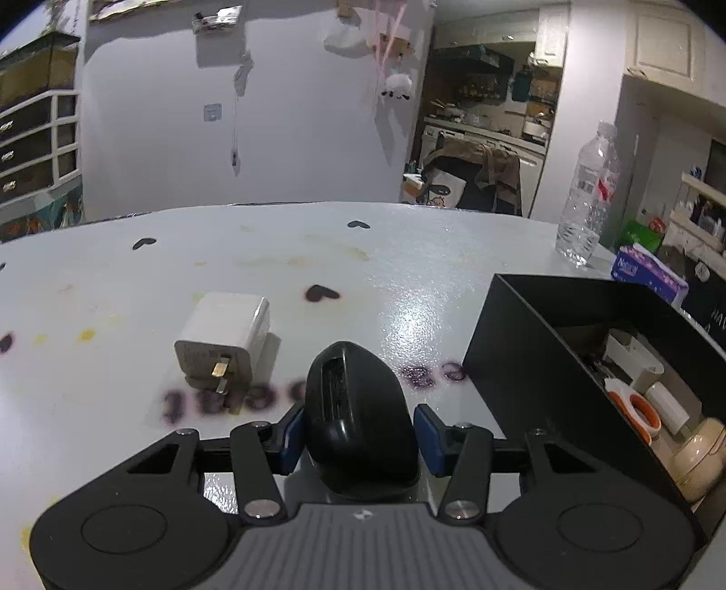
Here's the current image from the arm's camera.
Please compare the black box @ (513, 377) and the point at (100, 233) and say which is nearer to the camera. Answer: The black box @ (513, 377)
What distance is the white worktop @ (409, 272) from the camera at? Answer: 31.3 cm
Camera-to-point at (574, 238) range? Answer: 41.6 cm
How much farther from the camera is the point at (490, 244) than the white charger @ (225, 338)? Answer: 24.9 cm
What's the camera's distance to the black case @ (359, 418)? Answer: 11.9 cm
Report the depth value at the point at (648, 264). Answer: 35.0 cm
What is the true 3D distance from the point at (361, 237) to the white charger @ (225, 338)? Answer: 24.1 cm
